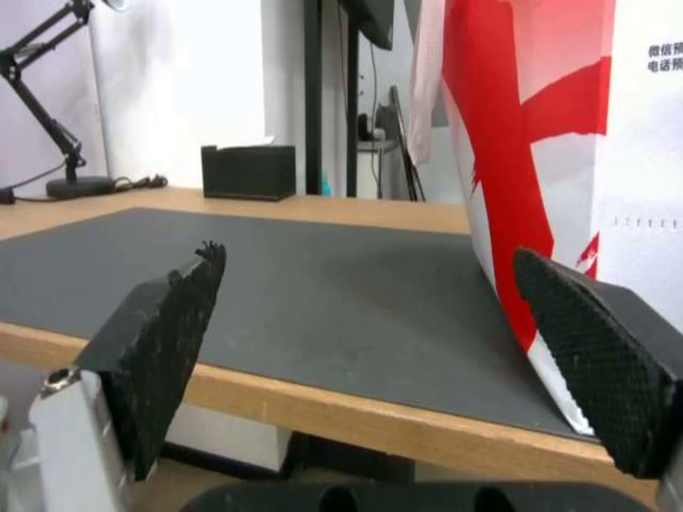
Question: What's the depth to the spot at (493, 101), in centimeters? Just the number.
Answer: 24.4

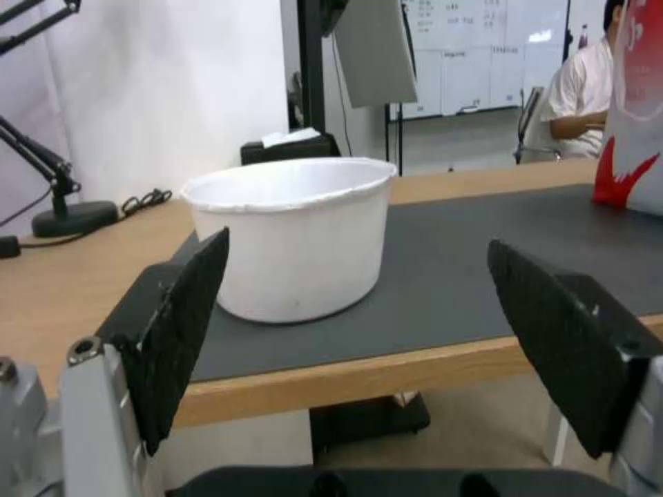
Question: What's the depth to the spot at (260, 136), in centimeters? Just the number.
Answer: 86.2

